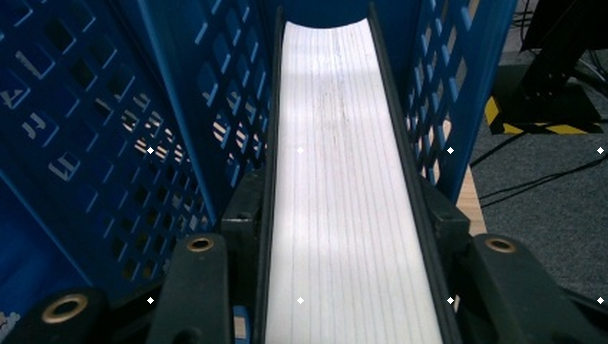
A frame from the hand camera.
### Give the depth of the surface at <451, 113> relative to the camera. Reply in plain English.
From the viewpoint of this photo, the surface at <451, 113> is 10.0 cm away.

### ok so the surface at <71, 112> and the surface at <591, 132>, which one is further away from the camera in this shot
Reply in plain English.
From the camera's viewpoint, the farther of the surface at <71, 112> and the surface at <591, 132> is the surface at <591, 132>.

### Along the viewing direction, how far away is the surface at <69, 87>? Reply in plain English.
In camera coordinates, the surface at <69, 87> has a depth of 14.4 cm.

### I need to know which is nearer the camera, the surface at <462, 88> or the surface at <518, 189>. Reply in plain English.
Between the surface at <462, 88> and the surface at <518, 189>, the one more in the foreground is the surface at <462, 88>.

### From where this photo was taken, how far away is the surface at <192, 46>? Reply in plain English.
The surface at <192, 46> appears at a camera distance of 9.5 cm.

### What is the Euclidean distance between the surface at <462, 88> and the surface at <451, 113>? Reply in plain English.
The direct distance between the surface at <462, 88> and the surface at <451, 113> works out to 1.1 cm.

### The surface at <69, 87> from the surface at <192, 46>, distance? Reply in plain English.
A string stretched from the surface at <69, 87> to the surface at <192, 46> would measure 8.9 cm.

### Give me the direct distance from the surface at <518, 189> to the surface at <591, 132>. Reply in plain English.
The distance of the surface at <518, 189> from the surface at <591, 132> is about 36.5 cm.

